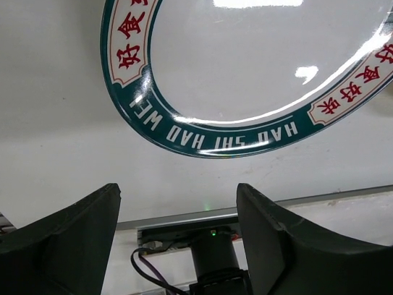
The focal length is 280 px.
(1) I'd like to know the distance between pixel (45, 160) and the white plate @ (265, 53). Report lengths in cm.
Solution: around 17.7 centimetres
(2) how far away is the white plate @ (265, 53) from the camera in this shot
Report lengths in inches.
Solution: around 6.8 inches
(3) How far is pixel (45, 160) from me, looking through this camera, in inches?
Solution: around 8.4 inches
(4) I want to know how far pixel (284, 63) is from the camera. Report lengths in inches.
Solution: around 7.3 inches
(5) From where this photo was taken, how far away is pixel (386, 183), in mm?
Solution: around 429 millimetres
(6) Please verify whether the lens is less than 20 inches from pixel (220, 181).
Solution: yes
